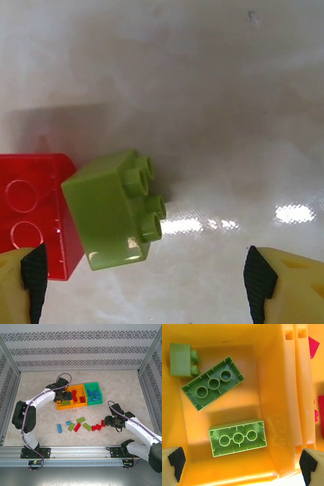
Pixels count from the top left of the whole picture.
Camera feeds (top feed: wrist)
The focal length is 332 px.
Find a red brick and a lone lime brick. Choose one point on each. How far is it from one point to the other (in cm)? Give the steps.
Red brick: pixel (21, 203), depth ~ 11.6 cm
Lone lime brick: pixel (113, 207), depth ~ 10.3 cm
Gap across the image ~ 3.4 cm
Depth gap = 11.6 - 10.3 = 1.3 cm
Distance = sqrt(gap across the image**2 + depth gap**2) = sqrt(3.4**2 + 1.3**2) = 3.6 cm
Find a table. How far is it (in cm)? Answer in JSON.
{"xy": [277, 60], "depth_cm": 11.6}
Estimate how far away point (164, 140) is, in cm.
12.8
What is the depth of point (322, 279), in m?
0.071
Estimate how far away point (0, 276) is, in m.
0.072
